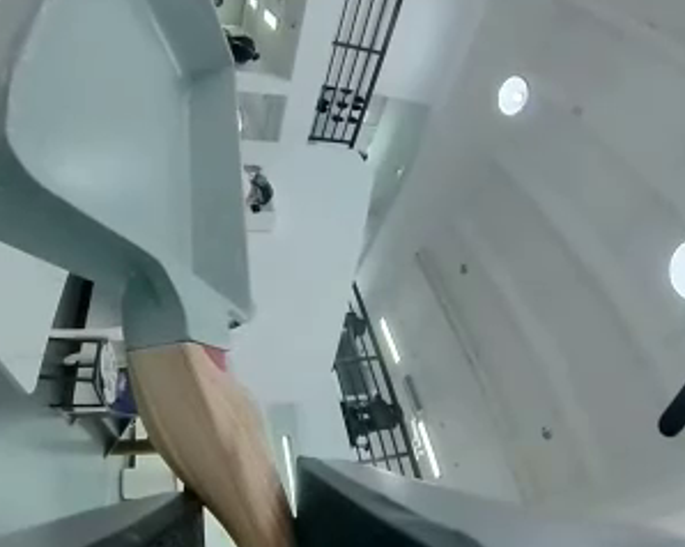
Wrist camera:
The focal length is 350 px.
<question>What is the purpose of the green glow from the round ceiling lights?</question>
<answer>The round lights are white, not green.</answer>
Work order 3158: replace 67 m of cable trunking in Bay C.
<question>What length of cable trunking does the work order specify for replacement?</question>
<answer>The work order specifies 67 m of cable trunking.</answer>
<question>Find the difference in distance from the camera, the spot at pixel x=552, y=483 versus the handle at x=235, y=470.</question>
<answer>423 centimeters</answer>
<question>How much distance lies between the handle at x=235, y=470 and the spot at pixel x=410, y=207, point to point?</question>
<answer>692 centimeters</answer>
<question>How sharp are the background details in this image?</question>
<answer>Soft and somewhat blurry.</answer>
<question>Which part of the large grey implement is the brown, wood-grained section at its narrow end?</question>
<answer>Handle</answer>
